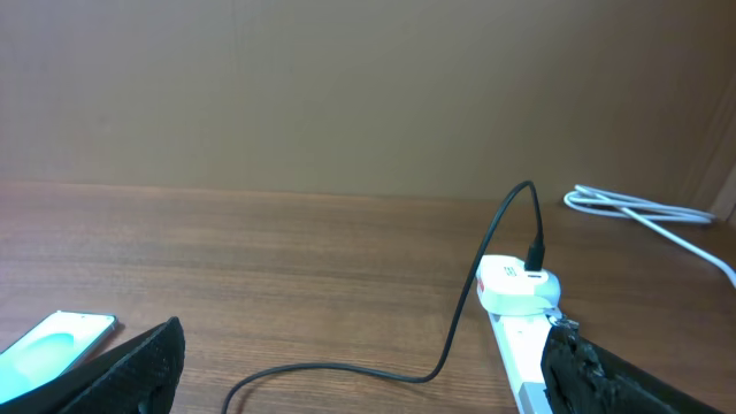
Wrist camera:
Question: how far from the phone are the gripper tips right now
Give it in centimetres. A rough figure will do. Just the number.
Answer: 35

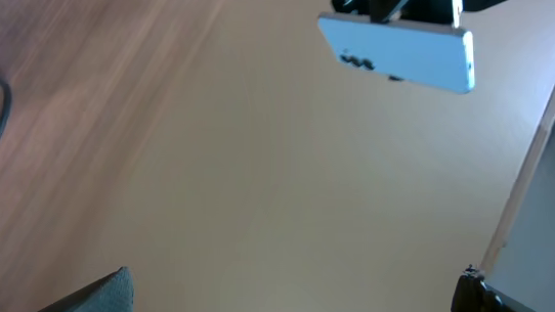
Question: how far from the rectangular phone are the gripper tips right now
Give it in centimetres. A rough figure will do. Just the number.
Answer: 25

